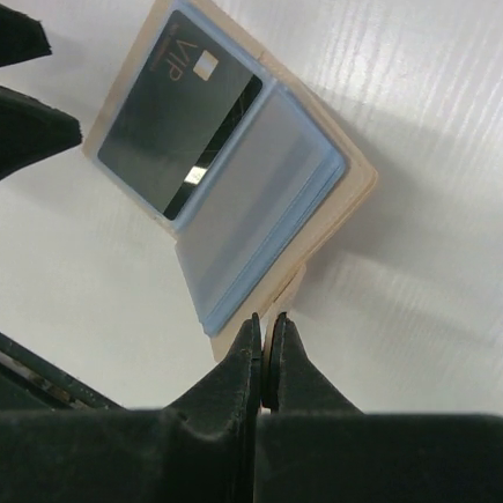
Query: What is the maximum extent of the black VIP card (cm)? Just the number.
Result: 8.4
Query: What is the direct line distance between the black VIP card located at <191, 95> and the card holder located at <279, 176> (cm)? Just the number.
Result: 7.2
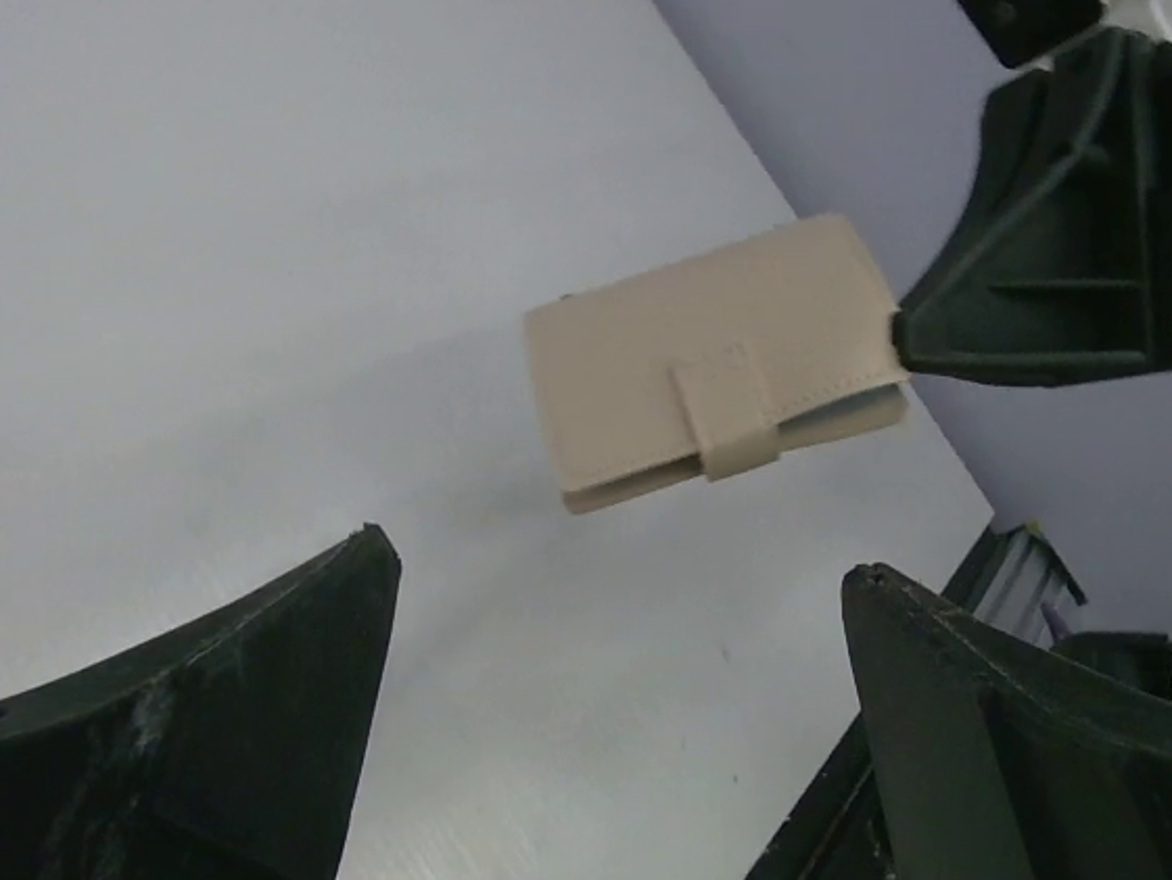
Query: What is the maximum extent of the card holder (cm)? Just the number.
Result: 10.3
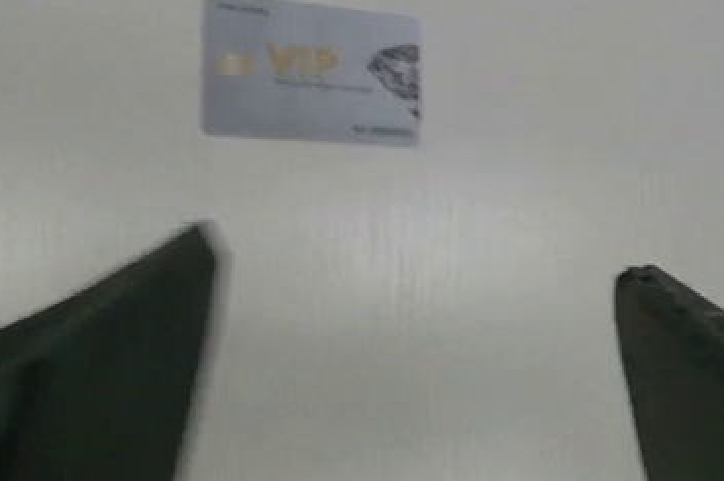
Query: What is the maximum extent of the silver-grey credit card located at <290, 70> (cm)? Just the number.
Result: 8.4
